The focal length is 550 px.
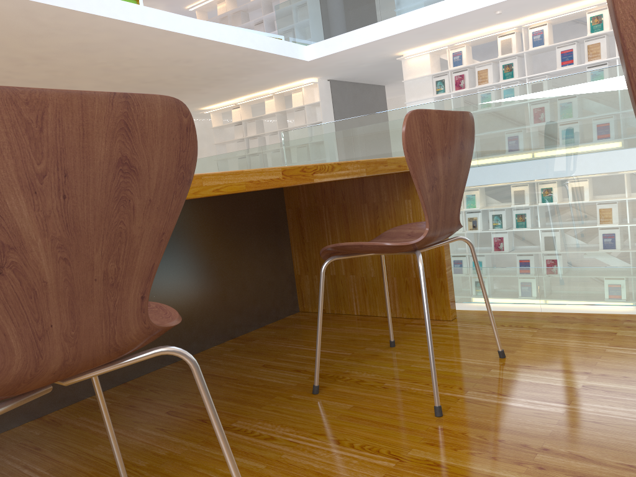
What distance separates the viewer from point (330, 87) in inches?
385

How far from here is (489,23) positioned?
7.26 meters

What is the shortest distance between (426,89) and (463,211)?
22.1ft

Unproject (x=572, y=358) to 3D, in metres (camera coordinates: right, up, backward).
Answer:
(0.69, -0.33, -1.50)

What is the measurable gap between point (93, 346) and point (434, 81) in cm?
823

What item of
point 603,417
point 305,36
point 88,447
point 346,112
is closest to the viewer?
point 603,417

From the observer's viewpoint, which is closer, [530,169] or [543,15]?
[530,169]

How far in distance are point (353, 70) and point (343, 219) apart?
754 centimetres

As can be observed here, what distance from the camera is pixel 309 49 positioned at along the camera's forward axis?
317 inches

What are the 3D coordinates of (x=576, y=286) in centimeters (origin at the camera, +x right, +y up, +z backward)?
(88, -16, -187)

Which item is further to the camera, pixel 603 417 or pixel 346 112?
pixel 346 112

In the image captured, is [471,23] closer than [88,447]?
No

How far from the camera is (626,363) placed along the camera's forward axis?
1.41 metres

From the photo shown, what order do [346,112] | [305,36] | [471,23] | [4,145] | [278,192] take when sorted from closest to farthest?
[4,145] < [278,192] < [471,23] < [305,36] < [346,112]

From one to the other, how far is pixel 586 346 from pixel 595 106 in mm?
761

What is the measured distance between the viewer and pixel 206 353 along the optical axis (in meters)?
1.99

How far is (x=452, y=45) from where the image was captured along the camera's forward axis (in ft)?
25.8

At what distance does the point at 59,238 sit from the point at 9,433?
1.16m

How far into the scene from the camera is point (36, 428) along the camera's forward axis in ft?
4.85

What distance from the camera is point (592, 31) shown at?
6834mm

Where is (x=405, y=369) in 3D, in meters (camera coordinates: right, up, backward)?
(0.25, -0.37, -1.57)

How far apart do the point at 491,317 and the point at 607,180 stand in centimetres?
65

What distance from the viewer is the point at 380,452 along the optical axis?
3.68ft
